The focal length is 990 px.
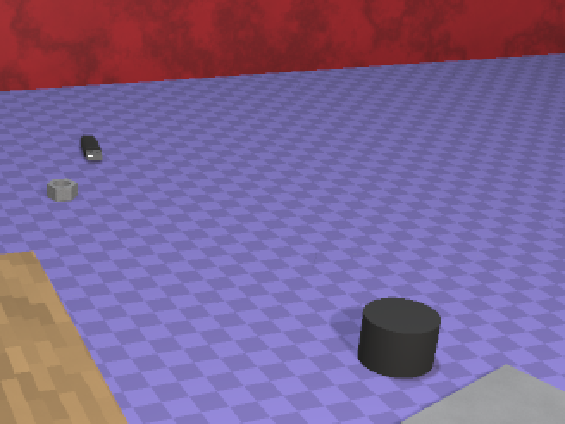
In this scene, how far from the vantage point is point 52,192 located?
710 millimetres

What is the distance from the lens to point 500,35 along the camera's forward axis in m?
1.223

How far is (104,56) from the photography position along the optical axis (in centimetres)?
100.1

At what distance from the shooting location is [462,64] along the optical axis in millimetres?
1190

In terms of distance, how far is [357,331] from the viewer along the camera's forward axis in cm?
56.2

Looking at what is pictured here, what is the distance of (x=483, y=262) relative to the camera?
666 mm

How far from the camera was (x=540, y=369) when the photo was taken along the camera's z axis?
0.539 m

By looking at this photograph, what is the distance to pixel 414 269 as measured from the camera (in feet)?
2.125
